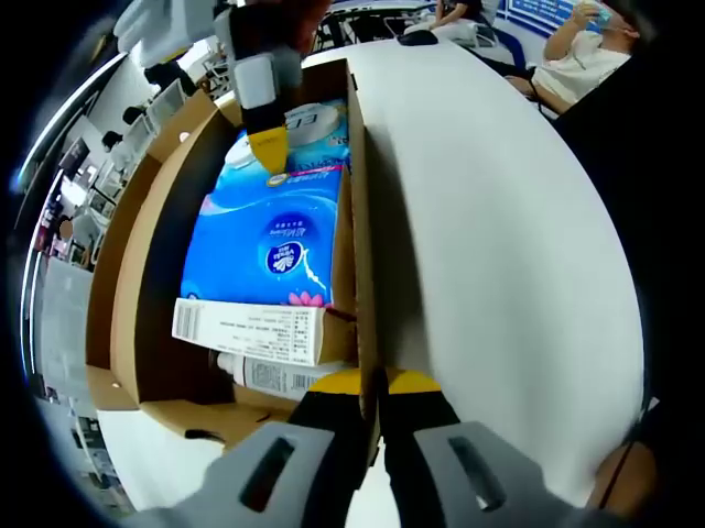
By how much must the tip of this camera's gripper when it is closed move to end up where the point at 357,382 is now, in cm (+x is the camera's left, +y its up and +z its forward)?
(0.2, 0.3, -3.5)

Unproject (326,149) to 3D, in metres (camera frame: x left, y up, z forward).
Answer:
(0.030, 0.087, 0.154)

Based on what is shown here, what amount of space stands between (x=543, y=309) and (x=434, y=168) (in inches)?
6.07

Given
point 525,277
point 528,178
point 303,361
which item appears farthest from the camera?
point 528,178

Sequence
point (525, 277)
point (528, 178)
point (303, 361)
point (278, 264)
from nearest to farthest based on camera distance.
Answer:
point (303, 361)
point (278, 264)
point (525, 277)
point (528, 178)

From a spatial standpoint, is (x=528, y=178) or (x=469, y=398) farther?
(x=528, y=178)

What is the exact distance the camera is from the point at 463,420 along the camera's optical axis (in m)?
0.126

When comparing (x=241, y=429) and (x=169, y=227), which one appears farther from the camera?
(x=169, y=227)

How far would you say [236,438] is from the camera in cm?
8.6

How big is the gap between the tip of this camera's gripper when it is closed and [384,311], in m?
0.044

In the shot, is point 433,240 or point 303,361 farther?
point 433,240

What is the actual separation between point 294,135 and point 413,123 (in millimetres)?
139

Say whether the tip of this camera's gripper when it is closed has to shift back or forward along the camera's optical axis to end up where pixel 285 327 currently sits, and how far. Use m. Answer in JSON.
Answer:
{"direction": "back", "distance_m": 0.021}

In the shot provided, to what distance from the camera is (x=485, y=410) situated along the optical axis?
125 millimetres

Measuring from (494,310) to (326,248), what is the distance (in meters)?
0.122

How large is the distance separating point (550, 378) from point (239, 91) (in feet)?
0.919

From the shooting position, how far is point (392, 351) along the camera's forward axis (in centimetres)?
15.1

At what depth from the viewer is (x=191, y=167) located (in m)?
0.157

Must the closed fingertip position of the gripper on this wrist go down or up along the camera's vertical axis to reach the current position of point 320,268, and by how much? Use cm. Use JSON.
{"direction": "up", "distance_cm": 5.0}

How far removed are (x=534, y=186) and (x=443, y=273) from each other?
0.135 metres

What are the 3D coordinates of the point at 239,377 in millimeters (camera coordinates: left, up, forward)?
(89, -77, 132)

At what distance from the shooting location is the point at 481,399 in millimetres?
128

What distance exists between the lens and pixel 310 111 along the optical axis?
6.62 inches

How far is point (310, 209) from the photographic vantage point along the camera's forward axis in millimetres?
129

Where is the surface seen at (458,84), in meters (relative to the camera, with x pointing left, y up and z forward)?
(-0.136, 0.274, 0.247)

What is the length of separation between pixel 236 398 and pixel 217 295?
104 mm

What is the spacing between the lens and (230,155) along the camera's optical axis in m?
0.166
